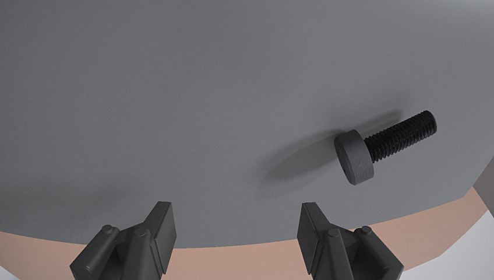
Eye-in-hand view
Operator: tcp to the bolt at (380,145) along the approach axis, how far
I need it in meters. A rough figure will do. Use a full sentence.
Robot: The approach depth from the fingertips to the bolt at (380,145) is about 0.05 m.
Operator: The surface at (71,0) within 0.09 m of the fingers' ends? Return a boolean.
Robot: false
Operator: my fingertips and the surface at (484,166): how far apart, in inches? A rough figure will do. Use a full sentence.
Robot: Distance from the claw tips to the surface at (484,166) is estimated at 16 in.
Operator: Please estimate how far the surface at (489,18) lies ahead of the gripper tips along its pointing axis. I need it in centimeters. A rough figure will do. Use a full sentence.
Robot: Along the tool axis, the surface at (489,18) sits beyond the tool tip by 4 cm.
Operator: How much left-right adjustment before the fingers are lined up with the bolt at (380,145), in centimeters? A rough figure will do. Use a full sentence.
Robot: With respect to the gripper tips, the lateral displacement of the bolt at (380,145) is 10 cm to the right.
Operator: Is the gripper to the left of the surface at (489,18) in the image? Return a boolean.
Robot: true
